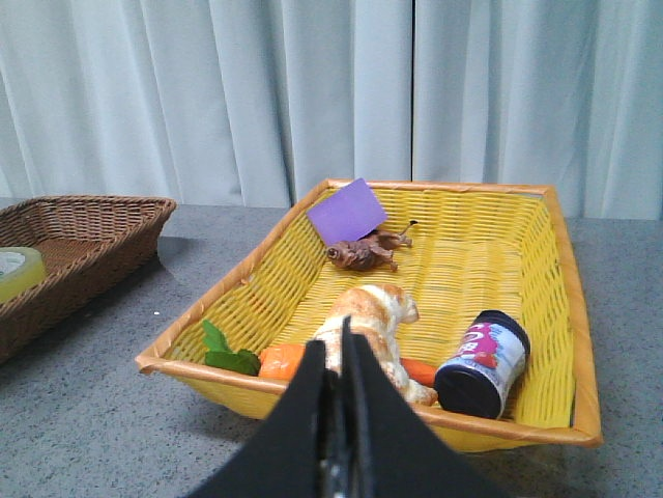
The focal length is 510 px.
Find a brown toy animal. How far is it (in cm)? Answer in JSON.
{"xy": [371, 251], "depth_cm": 55.1}
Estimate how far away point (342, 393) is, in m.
0.097
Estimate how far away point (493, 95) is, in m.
0.705
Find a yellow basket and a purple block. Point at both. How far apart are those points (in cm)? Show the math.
Yellow basket: at (491, 248), depth ≈ 59.3 cm
Purple block: at (353, 212), depth ≈ 57.4 cm
Gap across the image ≈ 16.6 cm
Depth gap = 59.3 - 57.4 = 1.9 cm
Total distance = √(gap across the image² + depth gap²) = √(16.6² + 1.9²) = 16.7 cm
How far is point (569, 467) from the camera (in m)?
0.327
